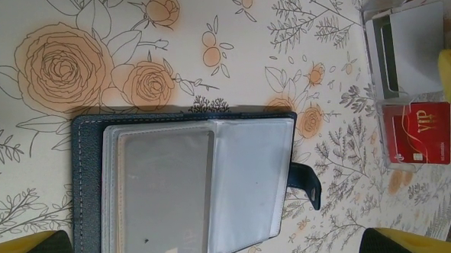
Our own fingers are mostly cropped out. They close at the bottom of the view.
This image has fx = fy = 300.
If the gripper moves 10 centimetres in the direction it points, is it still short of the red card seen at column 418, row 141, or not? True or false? True
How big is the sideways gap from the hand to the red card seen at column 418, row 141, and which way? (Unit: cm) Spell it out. Twenty-two centimetres right
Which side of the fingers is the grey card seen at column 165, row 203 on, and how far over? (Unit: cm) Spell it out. Three centimetres left
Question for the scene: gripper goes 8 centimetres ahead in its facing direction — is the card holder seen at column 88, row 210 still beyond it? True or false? False
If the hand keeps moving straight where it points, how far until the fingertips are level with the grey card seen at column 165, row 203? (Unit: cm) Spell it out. Six centimetres
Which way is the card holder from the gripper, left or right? Left
